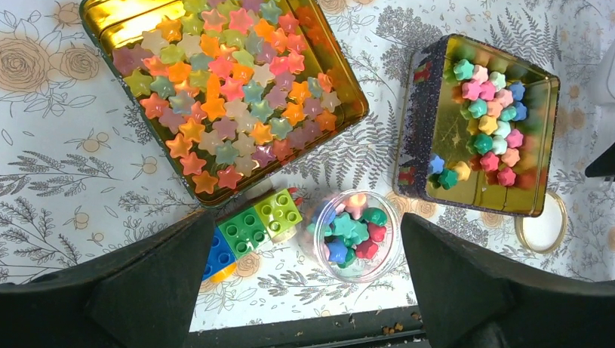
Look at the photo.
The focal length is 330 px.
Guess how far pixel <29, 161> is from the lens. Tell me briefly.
The scene depth at pixel <29, 161> is 253 mm.
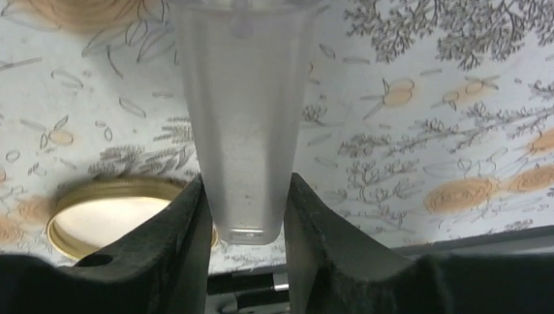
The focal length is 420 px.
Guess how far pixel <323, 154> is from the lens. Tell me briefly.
The scene depth at pixel <323, 154> is 193 mm.
